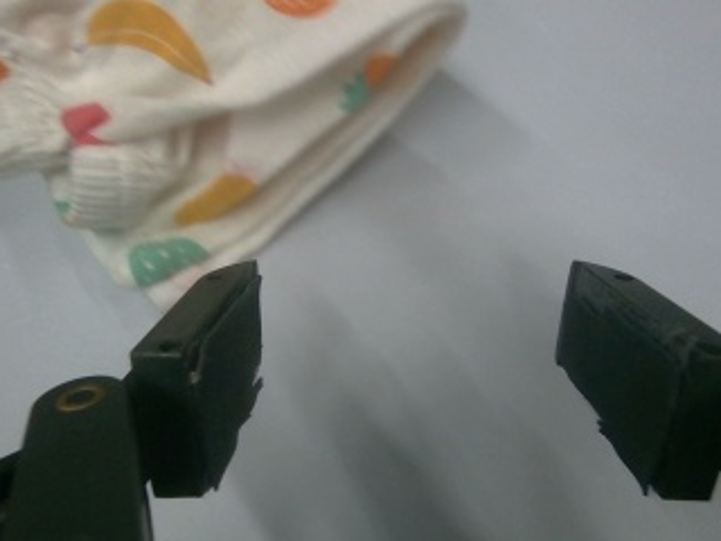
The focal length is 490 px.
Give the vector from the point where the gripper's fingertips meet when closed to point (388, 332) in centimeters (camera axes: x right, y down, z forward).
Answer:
(-0.1, 1.2, 3.0)

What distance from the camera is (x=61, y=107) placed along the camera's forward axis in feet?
0.47

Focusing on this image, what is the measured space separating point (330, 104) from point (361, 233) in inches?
1.60

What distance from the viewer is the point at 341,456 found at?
12.7 cm

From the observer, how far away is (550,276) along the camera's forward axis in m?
0.15

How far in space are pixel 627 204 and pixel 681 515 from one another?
0.295ft

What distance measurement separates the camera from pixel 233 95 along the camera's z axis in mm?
137

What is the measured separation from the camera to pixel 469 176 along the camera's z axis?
165mm

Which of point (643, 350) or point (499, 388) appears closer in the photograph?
point (643, 350)

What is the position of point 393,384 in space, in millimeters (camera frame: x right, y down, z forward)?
(9, 31, 135)

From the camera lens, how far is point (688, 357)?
64 millimetres

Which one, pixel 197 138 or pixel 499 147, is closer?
pixel 197 138

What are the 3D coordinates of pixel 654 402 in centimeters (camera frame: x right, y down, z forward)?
(4.2, 1.9, 6.9)

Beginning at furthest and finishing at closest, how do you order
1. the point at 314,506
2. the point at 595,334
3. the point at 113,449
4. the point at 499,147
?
the point at 499,147, the point at 314,506, the point at 595,334, the point at 113,449

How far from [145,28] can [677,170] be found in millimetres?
172

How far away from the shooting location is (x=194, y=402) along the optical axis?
6.6 cm

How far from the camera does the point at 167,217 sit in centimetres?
15.3

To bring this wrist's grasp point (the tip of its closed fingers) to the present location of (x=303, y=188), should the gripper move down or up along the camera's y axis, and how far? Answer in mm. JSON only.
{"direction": "up", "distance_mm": 33}

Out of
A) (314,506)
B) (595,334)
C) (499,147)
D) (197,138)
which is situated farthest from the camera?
(499,147)

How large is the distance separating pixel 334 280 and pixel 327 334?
1.7 centimetres

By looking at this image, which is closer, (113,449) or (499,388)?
(113,449)

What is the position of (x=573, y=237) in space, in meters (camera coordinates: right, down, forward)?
(0.066, -0.010, 0.152)

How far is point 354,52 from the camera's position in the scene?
0.457 ft

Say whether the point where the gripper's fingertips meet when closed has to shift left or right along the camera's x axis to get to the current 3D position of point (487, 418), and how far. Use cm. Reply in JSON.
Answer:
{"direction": "right", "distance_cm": 2.4}

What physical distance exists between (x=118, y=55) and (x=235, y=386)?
11.4 centimetres

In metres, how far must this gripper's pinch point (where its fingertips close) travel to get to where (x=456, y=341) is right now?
0.04

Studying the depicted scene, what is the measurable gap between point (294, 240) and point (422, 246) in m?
0.04
